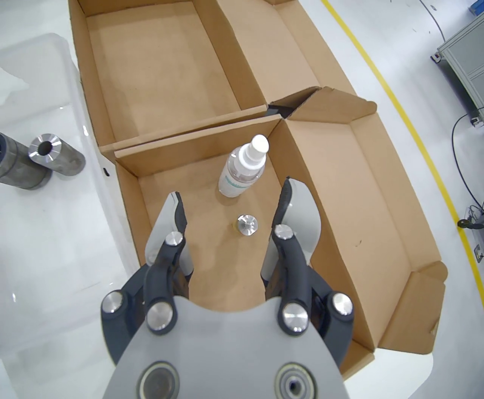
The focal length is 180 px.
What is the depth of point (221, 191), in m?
0.265
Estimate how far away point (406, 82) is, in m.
1.441
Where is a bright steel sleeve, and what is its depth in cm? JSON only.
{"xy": [56, 155], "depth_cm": 20.0}
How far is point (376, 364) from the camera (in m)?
0.274
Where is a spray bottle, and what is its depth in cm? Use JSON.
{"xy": [243, 171], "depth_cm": 17.4}
